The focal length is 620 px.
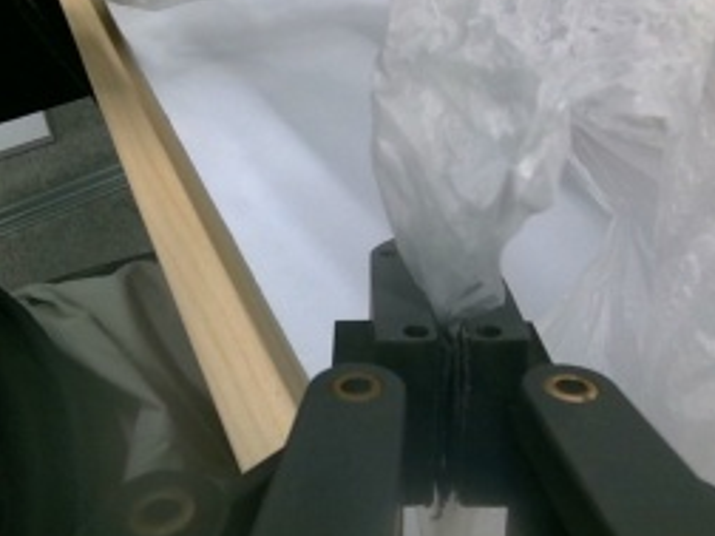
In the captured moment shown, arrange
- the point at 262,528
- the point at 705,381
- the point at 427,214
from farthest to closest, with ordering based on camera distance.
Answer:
the point at 705,381
the point at 427,214
the point at 262,528

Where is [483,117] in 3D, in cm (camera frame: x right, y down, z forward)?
(2.0, -2.4, 9.6)

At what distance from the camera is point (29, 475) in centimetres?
23.4

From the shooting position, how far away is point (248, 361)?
0.665 ft

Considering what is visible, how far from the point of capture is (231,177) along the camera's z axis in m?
0.257

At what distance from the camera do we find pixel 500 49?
10.0 centimetres

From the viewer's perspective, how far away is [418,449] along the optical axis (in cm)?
8.4

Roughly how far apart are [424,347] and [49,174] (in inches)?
62.14

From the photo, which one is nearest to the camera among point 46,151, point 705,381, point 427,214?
point 427,214

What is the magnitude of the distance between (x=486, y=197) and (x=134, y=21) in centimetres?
35.0

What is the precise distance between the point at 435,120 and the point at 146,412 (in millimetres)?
247

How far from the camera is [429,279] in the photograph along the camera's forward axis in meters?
0.097

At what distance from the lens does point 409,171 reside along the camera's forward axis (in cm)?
10.0

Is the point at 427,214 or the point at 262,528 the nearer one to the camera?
the point at 262,528

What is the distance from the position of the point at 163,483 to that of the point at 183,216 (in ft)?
0.698

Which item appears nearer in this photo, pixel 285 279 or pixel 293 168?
pixel 285 279

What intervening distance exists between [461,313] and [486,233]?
0.042ft

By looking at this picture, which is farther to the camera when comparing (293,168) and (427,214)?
(293,168)

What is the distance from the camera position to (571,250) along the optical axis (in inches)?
8.18

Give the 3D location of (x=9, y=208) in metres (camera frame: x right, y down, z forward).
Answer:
(-0.777, -0.134, 1.387)

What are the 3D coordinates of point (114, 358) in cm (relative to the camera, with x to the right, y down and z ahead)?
(-12.4, 4.7, 32.1)

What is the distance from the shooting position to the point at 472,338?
8.2 centimetres

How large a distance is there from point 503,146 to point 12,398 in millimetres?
239
